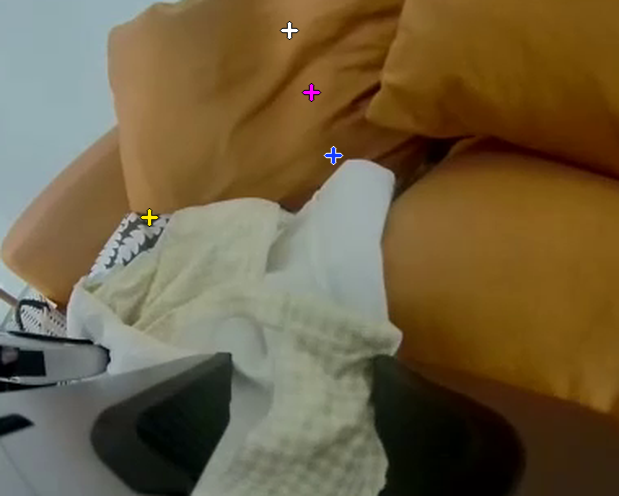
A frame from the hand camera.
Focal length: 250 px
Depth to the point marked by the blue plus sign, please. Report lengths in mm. 223 mm
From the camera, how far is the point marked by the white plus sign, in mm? 182 mm
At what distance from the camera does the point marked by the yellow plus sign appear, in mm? 384 mm
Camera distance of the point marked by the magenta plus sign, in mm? 209 mm
